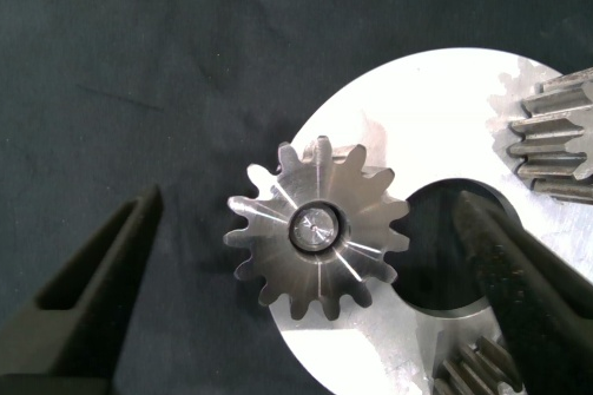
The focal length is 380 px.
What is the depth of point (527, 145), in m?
0.123
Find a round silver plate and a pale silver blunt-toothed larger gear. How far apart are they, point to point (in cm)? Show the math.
Round silver plate: pixel (427, 110), depth ≈ 12.8 cm
Pale silver blunt-toothed larger gear: pixel (317, 236), depth ≈ 11.2 cm
Difference in the image plane ≈ 5.6 cm
Depth difference = 12.8 − 11.2 = 1.6 cm
Total distance = √(difference in the image plane² + depth difference²) = √(5.6² + 1.6²) = 5.8 cm
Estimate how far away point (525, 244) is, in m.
0.094
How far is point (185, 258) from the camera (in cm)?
14.2
